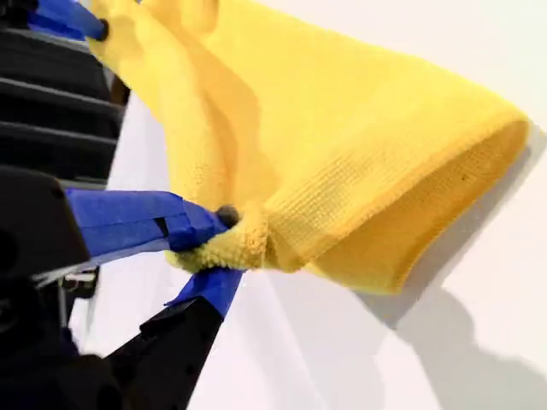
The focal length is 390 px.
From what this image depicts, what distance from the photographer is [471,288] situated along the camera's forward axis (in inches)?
6.52

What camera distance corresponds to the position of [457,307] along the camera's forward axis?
170 millimetres

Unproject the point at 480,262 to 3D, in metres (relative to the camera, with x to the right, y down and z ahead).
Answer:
(0.086, 0.024, 0.163)

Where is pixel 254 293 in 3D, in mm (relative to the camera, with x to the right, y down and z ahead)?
(-18, 69, 301)

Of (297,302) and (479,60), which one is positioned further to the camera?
(297,302)

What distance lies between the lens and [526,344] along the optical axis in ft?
0.48

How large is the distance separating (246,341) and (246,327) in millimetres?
10

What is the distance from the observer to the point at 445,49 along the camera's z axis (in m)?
0.18

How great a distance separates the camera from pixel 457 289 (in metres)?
0.17

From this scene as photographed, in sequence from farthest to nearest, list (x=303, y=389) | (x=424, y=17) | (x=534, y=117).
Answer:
(x=303, y=389) → (x=424, y=17) → (x=534, y=117)

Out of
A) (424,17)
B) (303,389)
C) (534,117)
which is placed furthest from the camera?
(303,389)

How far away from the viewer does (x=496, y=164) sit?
0.15 m

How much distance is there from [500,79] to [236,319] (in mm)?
252

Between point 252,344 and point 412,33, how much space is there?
237mm

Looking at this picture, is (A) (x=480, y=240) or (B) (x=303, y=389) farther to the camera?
(B) (x=303, y=389)

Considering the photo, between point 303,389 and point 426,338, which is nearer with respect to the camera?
point 426,338

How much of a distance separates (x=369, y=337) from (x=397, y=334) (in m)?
0.02

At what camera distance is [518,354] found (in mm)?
149

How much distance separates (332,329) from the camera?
0.754ft

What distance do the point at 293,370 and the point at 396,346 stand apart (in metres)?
0.09

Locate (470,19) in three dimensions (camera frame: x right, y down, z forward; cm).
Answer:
(8.6, -8.3, 17.3)

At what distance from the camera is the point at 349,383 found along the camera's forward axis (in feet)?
0.71

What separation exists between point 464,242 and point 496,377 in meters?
0.06
